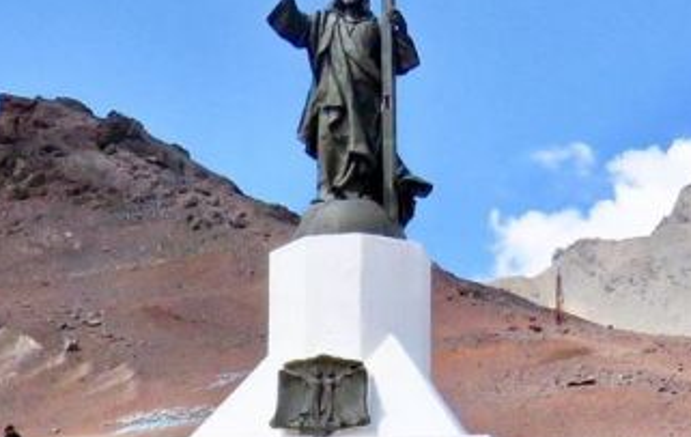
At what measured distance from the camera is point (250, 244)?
5837cm

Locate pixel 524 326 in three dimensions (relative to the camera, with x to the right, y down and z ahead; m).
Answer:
(5.17, 3.11, 45.24)

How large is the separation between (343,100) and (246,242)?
39.9m

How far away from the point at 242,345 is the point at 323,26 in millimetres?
27751

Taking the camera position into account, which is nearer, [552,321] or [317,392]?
[317,392]

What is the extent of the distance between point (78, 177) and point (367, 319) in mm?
53687

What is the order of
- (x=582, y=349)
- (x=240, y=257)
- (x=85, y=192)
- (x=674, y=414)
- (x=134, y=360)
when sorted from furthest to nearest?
1. (x=85, y=192)
2. (x=240, y=257)
3. (x=134, y=360)
4. (x=582, y=349)
5. (x=674, y=414)

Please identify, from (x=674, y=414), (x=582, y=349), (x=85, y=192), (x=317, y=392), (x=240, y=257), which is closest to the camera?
(x=317, y=392)

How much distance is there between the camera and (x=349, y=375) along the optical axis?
17090mm

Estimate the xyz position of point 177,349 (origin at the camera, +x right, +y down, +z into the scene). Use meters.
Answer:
(-5.02, 3.92, 46.24)

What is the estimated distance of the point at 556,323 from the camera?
47205 millimetres

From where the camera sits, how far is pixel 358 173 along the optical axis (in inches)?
744

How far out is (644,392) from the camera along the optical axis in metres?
30.6

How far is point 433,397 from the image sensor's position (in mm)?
17134

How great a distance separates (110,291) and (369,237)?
38028mm

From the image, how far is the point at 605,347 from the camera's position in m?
38.3

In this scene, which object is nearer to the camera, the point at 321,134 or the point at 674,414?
the point at 321,134

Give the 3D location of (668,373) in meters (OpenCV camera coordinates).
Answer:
(6.73, 3.23, 32.74)

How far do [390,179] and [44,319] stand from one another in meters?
34.6

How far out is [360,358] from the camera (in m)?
17.5

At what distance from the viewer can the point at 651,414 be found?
28880 millimetres

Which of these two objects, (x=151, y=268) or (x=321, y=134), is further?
(x=151, y=268)

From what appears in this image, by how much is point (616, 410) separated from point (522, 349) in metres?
8.75
